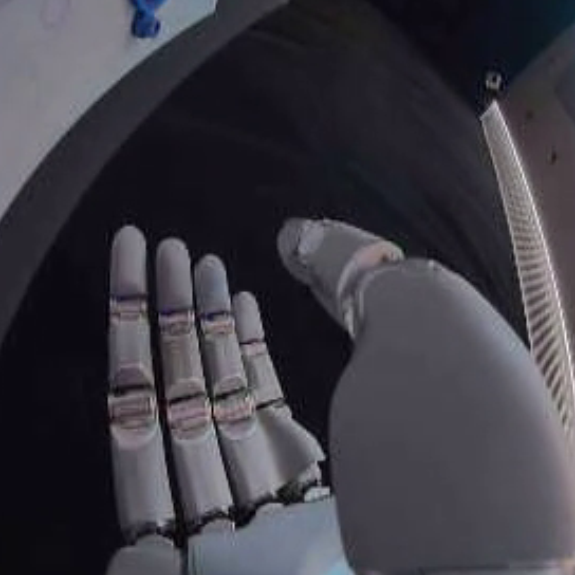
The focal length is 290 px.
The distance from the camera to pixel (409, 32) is 1.9 m.
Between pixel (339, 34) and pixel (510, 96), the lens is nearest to pixel (339, 34).
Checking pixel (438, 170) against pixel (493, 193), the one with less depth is pixel (438, 170).
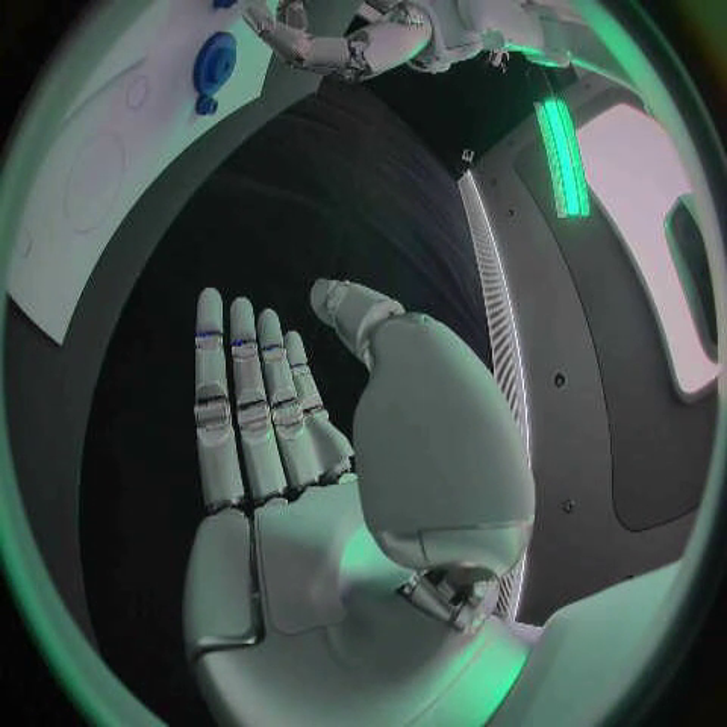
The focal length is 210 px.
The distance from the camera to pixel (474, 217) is 2.0 m.
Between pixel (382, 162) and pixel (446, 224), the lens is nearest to pixel (382, 162).
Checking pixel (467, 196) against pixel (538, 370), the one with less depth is pixel (538, 370).
